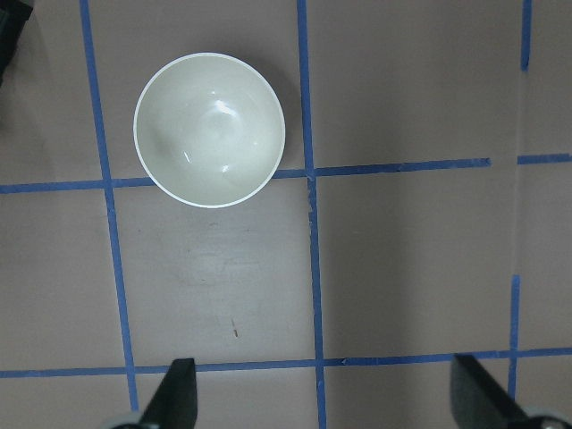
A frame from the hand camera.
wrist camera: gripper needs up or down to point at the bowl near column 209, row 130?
up
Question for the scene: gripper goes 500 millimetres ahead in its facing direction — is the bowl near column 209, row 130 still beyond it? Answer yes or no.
no
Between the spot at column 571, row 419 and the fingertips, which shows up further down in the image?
the spot at column 571, row 419
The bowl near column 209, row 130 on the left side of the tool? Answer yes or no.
yes
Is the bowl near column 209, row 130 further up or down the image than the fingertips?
up
